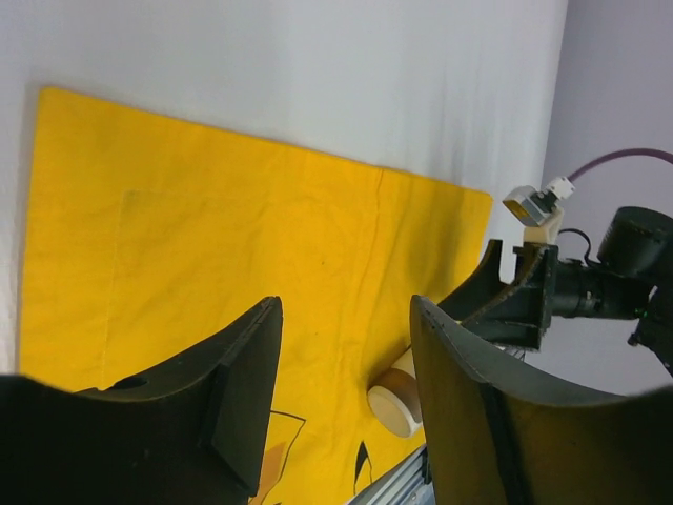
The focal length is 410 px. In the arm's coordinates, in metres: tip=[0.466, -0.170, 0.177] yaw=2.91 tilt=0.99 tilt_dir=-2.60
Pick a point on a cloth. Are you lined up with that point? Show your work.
Cloth: at (166, 221)
Where the gripper would land if lowered vertically: (161, 243)
Gap right in the image ≈ 0.005 m
Gap up in the image ≈ 0.014 m
Image right, in the arm's axes = (cos(yaw), sin(yaw)) = (cos(2.91), sin(2.91)) = (-0.973, 0.230)
Image up, in the arm's axes = (-sin(yaw), cos(yaw)) = (-0.230, -0.973)
Move = gap right × image right + gap up × image up = 0.005 × (-0.973, 0.230) + 0.014 × (-0.230, -0.973) = (-0.008, -0.012) m
Goal = tip + move = (0.466, -0.170) + (-0.008, -0.012) = (0.458, -0.182) m
Length of the move = √((-0.008)² + (-0.012)²) = 0.014 m
Lined up (within 0.02 m)? 0.014 < 0.02, so yes
